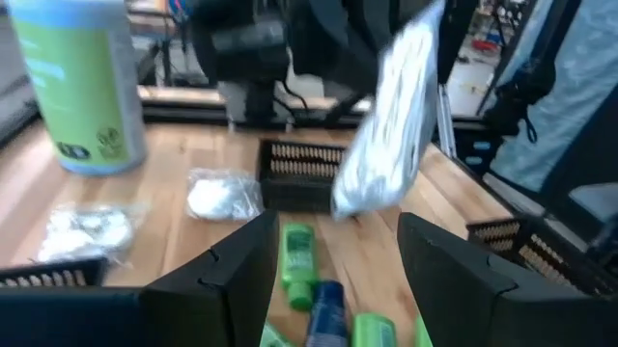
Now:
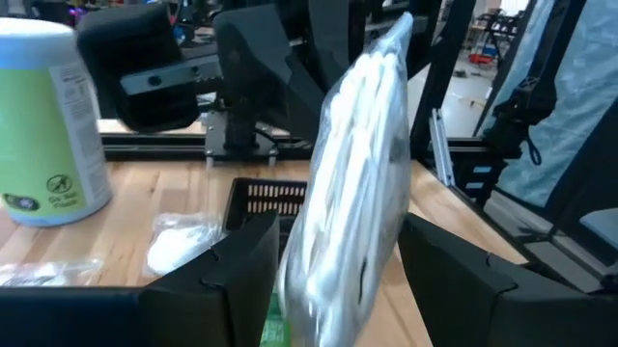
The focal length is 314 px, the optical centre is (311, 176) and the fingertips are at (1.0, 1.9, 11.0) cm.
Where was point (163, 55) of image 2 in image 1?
[241, 19]
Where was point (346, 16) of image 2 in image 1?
out of view
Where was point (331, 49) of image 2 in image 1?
[376, 22]
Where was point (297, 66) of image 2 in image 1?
[353, 33]
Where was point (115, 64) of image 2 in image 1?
[210, 24]
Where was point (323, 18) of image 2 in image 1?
out of view
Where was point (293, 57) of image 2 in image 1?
[349, 26]
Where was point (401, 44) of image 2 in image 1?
[437, 17]
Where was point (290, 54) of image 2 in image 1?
[347, 24]
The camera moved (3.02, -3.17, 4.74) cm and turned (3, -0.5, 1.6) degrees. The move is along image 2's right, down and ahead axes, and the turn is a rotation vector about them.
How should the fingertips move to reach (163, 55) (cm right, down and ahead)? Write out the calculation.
Match in image 1: (241, 19)
Lens distortion: small
With the camera's turn undone = (241, 19) rotated by (-3, 0.5, -1.6) degrees = (242, 41)
Disparity in x = 242 - 163 = 79 px
Pixels from centre = 242 - 311 = -69 px
Depth = (focal length × move right - pixels from centre × move ahead) / disparity = (314 × 3.02 - (-69) × 4.74) / 79 = (948.28 - (-327.06)) / 79 = 1275.34 / 79 = 16.1 cm
Right of the camera = (x - centre x) × depth / focal length = (163 - 311) × 16.1 / 314 = -7.6 cm
Down from the camera = (y - centre y) × depth / focal length = (55 - 176) × 16.1 / 314 = -6.2 cm
Offset = (right, down, depth) - fingertips = (-7.6, -6.2, 16.1) - (1.0, 1.9, 11.0) = (-8.6, -8.1, 5.1) cm
Would closing now pinch that exact spot? no
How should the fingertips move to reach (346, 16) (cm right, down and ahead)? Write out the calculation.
Match in image 1: out of view, so can't triangulate
Depth ≈ 15.2 cm
Right of the camera = (x - centre x) × depth / focal length = (346 - 311) × 15.2 / 314 = 1.7 cm
Down from the camera = (y - centre y) × depth / focal length = (16 - 176) × 15.2 / 314 = -7.7 cm
Offset = (right, down, depth) - fingertips = (1.7, -7.7, 15.2) - (1.0, 1.9, 11.0) = (0.7, -9.6, 4.2) cm
Would closing now pinch that exact spot? no
